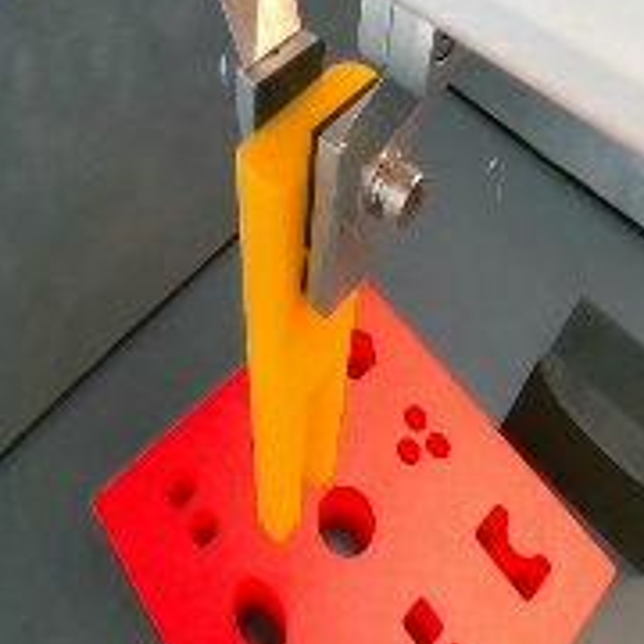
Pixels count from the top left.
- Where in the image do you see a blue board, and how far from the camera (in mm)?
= no blue board in this image
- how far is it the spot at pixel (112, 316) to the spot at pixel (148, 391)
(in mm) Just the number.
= 52
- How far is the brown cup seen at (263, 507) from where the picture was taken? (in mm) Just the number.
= no brown cup in view
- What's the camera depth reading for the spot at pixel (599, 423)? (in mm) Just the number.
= 449
